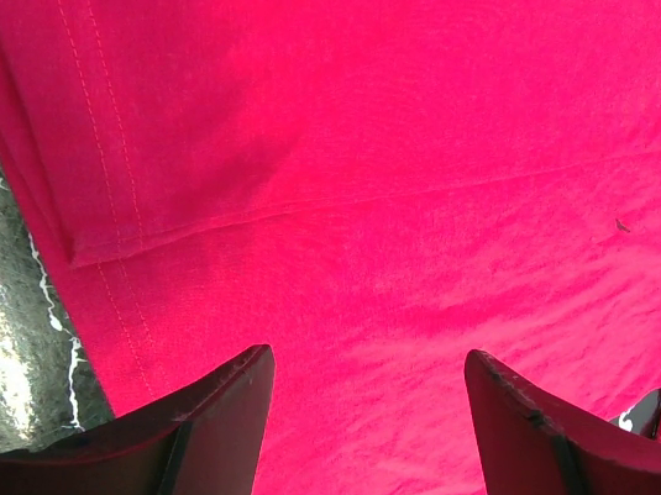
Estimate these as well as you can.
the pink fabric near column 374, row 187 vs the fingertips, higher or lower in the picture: higher
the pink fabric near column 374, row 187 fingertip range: 0.074 m
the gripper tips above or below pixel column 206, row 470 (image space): above
